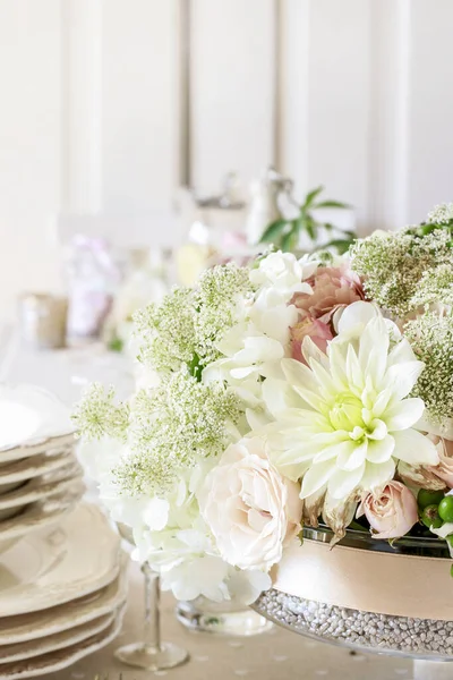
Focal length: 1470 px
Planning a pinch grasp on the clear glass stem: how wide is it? 0.011 m
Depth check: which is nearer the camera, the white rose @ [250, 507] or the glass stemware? the white rose
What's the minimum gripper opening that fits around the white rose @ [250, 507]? 0.062 m
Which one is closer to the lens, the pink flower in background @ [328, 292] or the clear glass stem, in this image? the pink flower in background
